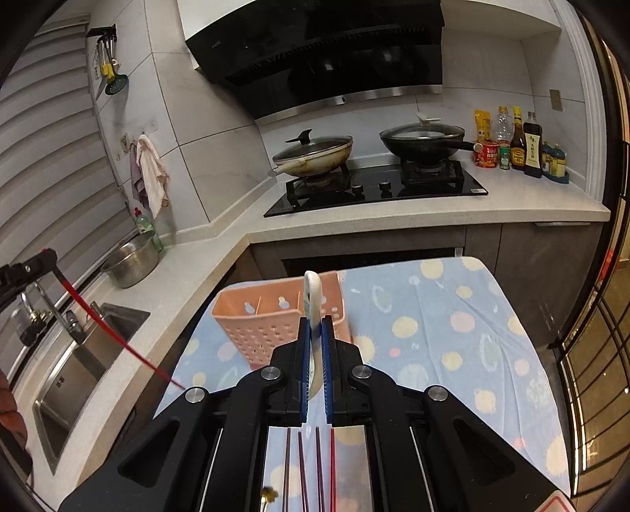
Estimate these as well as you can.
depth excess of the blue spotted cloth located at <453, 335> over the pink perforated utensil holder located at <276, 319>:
5cm
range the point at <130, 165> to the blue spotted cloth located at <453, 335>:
111cm
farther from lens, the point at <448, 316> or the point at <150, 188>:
the point at <150, 188>
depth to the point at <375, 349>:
38cm
